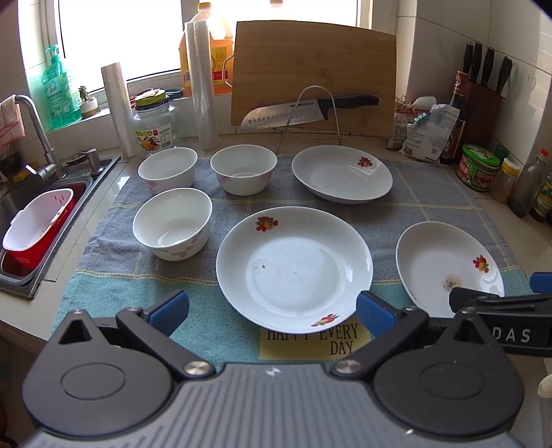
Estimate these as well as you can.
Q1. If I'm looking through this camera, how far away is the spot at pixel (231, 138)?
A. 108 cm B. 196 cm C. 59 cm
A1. C

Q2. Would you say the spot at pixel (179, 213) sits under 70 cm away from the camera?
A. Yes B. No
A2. A

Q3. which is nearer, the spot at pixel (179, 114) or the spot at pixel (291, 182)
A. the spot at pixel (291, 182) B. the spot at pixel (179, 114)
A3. A

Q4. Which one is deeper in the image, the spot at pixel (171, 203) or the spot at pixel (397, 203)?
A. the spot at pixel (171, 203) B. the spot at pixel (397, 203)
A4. B

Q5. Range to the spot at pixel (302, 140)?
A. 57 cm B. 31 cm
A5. A

